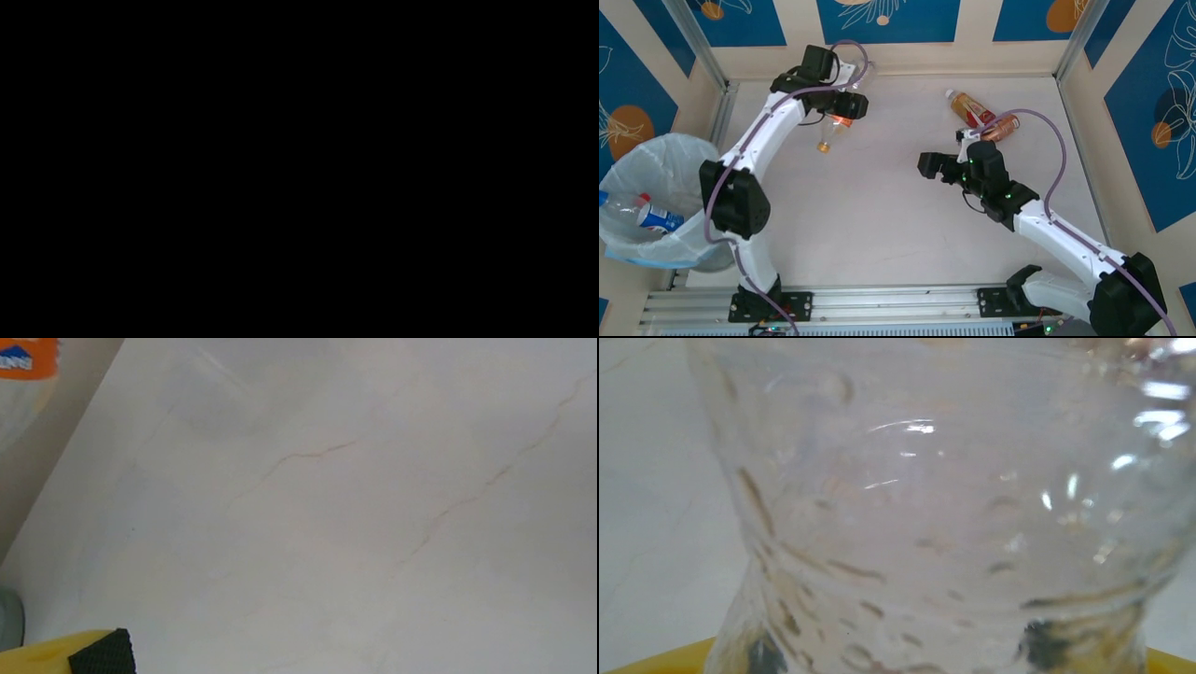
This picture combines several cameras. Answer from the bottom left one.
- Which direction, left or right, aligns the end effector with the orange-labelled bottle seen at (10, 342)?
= left
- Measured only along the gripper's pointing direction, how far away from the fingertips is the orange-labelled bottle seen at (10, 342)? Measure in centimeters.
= 15.7
